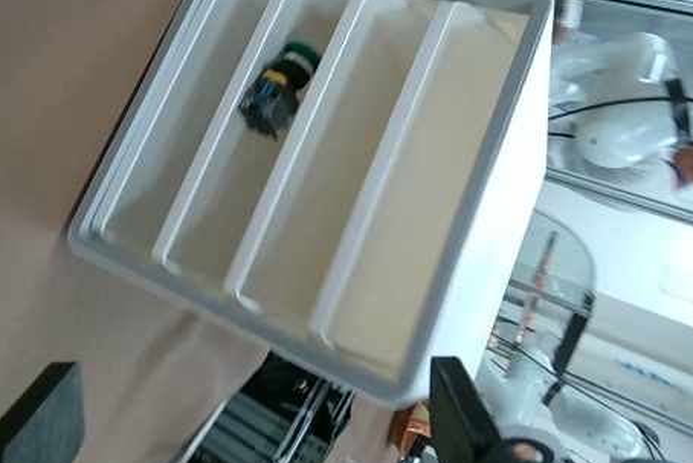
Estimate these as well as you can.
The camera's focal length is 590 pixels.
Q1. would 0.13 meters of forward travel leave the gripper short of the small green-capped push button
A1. Yep.

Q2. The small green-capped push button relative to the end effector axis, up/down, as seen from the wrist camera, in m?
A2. Relative to where the jaws point in the wrist view, the small green-capped push button is 0.082 meters up.

